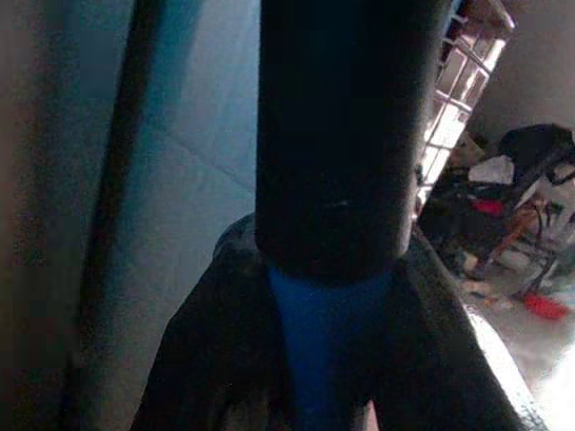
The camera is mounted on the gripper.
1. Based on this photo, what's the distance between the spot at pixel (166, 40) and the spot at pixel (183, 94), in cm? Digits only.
7.9
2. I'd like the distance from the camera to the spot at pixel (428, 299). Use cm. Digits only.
6.2
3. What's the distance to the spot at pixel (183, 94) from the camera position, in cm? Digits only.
61.7
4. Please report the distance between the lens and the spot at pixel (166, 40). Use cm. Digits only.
60.7
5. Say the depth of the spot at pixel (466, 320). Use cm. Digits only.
6.2
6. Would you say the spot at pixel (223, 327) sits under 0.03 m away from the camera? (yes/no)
no
